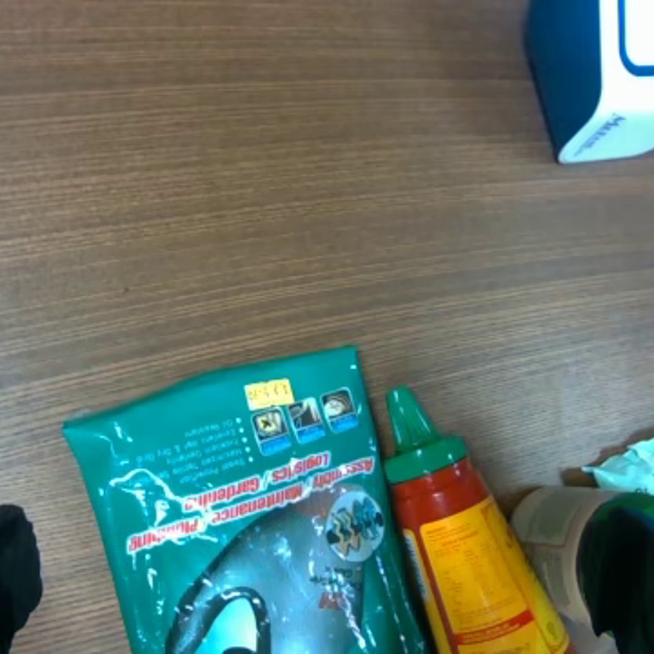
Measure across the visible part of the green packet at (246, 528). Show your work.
Actual span ≈ 12.7 cm
Opposite edges: (110, 561), (385, 495)
Span in pixels = √((385 - 110)² + (561 - 495)²) = 283 px
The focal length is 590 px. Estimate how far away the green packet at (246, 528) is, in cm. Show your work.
Depth = focal length · actual span / span in pixels = 590 · 12.7 / 283 = 26.5 cm
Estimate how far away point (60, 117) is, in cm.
28.8
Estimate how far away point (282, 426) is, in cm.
27.3
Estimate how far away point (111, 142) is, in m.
0.293
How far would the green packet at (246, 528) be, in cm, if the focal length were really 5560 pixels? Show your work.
Depth = focal length · actual span / span in pixels = 5560 · 12.7 / 283 = 249.5 cm
